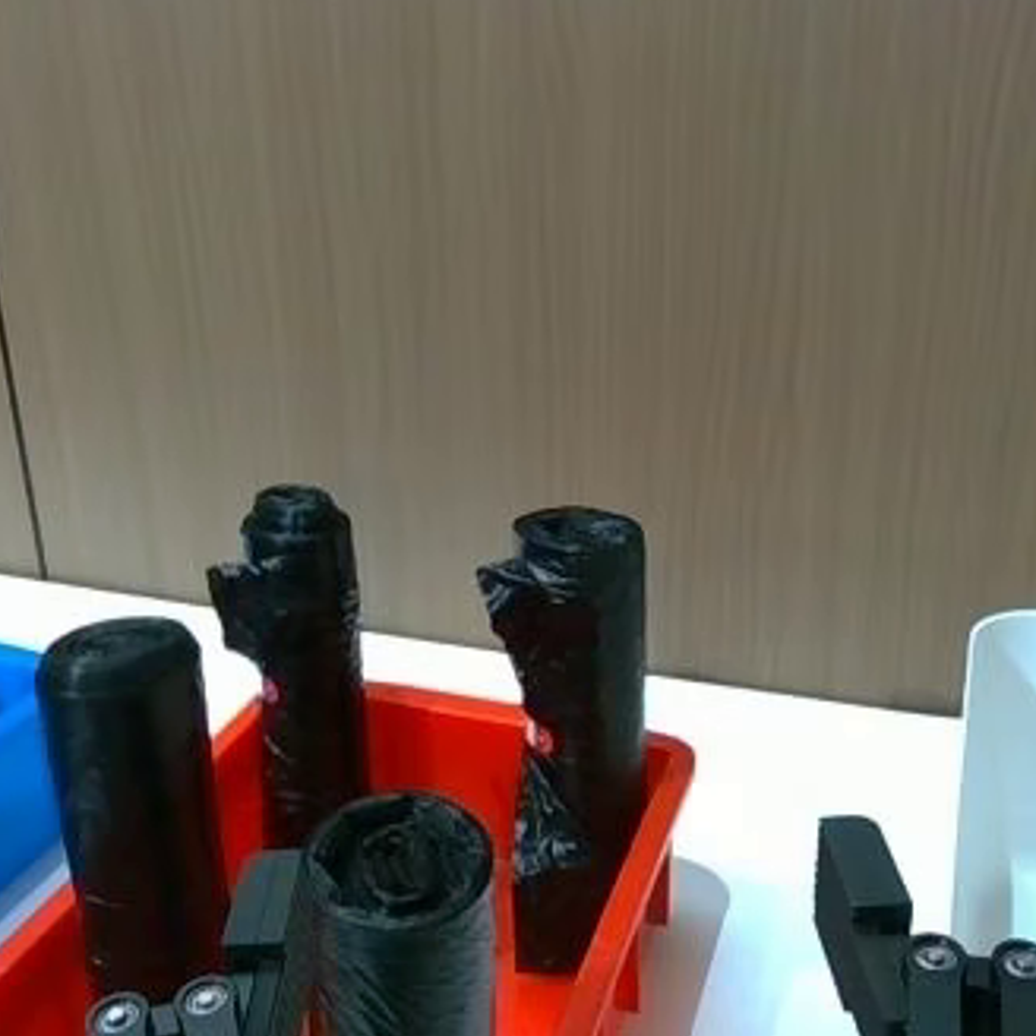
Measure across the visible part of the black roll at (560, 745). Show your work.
Physical size: about 16.3 cm
Endpoints: (560, 510), (560, 971)
Size in the image = 971 - 510 = 461 px
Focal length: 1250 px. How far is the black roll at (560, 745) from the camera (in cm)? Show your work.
Depth = focal length * physical size / size in the image = 1250 * 16.3 / 461 = 44.2 cm
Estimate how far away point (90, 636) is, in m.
0.34
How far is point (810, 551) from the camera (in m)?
0.60
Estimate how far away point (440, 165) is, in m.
0.59
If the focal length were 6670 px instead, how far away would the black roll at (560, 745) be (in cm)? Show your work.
Depth = focal length * physical size / size in the image = 6670 * 16.3 / 461 = 235.8 cm
